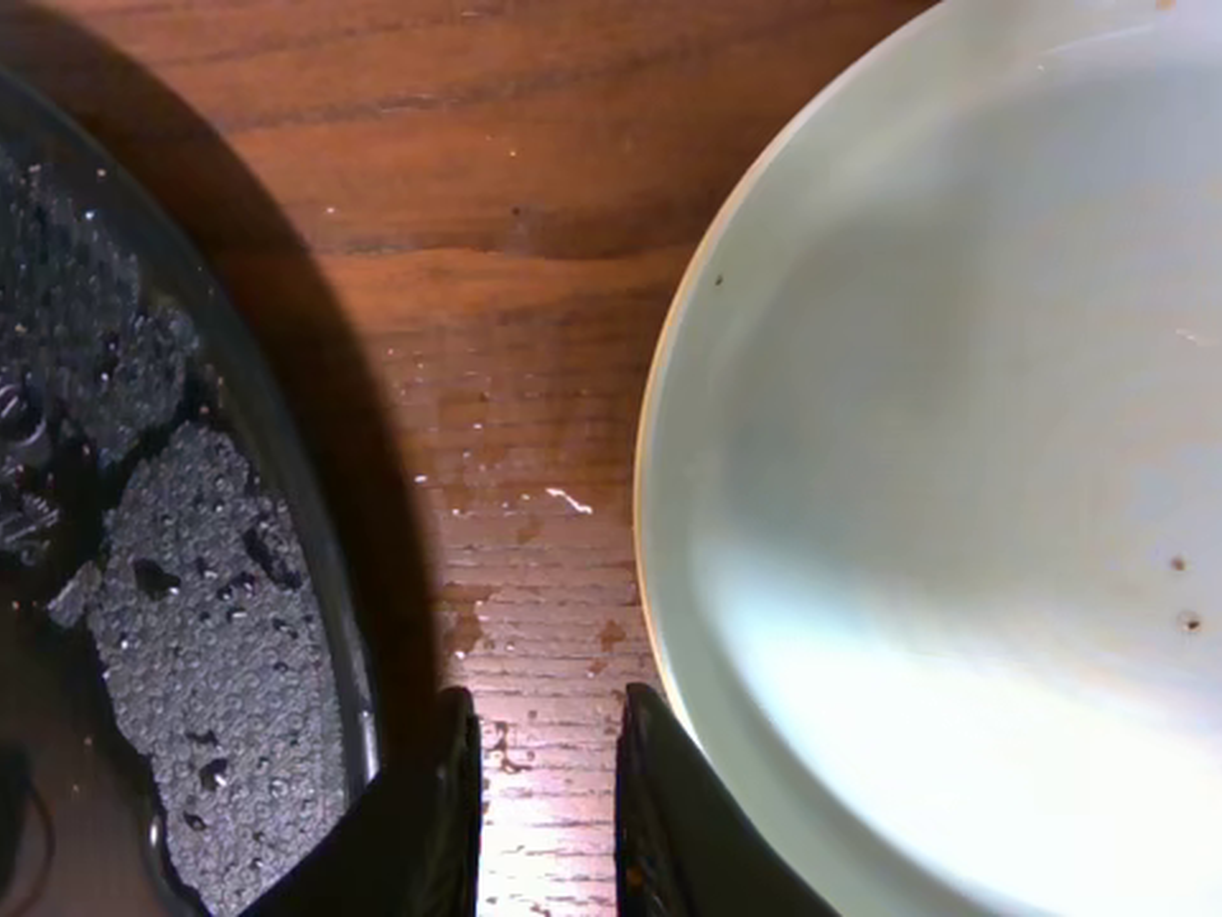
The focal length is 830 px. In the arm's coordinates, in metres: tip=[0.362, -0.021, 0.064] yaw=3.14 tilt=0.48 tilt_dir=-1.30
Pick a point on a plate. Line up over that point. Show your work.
Plate: at (999, 510)
Spot straight below the gripper: (587, 640)
Offset right in the image ≈ 0.075 m
Offset up in the image ≈ 0.027 m
Image right, in the arm's axes = (cos(yaw), sin(yaw)) = (cos(3.14), sin(3.14)) = (-1.000, 0.002)
Image up, in the arm's axes = (-sin(yaw), cos(yaw)) = (-0.002, -1.000)
Move = offset right × image right + offset up × image up = 0.075 × (-1.000, 0.002) + 0.027 × (-0.002, -1.000) = (-0.075, -0.027) m
Goal = tip + move = (0.362, -0.021) + (-0.075, -0.027) = (0.287, -0.048) m
Distance to move = √((-0.075)² + (-0.027)²) = 0.080 m
Lined up before moving (within 0.02 m)? 0.080 ≥ 0.02, so no
